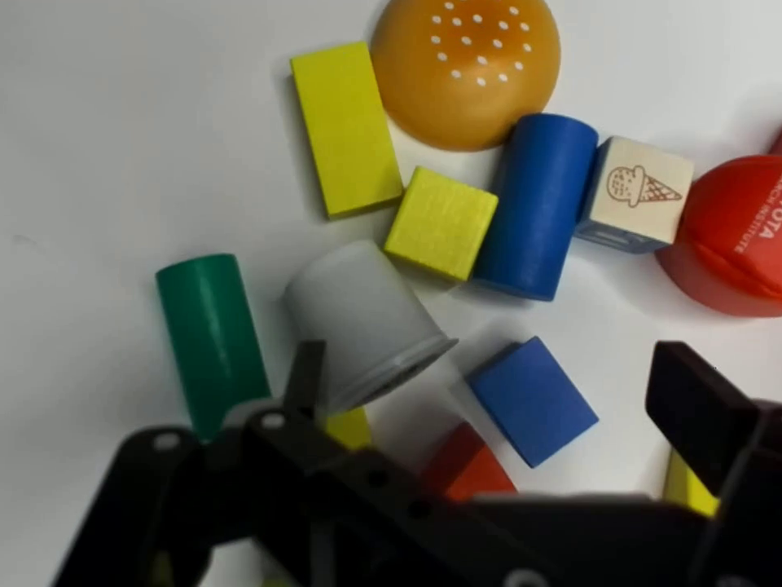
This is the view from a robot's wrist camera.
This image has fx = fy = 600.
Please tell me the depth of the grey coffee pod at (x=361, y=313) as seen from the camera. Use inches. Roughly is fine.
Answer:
Around 7 in.
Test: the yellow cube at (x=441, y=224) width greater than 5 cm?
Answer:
no
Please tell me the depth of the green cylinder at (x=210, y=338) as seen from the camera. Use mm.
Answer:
That's 198 mm.
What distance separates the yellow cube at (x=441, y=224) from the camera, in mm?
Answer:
Somewhere near 212 mm.
